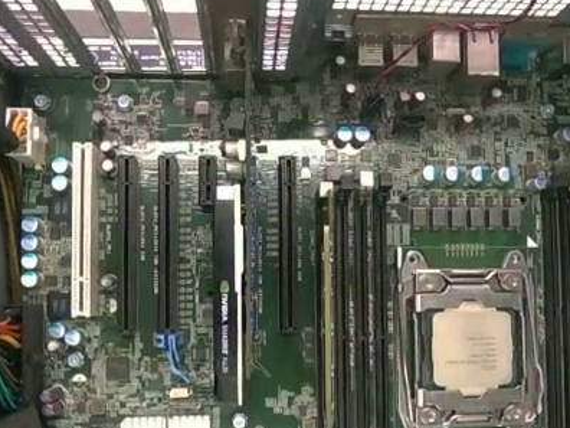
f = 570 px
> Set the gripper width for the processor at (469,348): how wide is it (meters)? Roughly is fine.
0.04 m
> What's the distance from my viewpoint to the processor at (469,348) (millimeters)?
296 mm
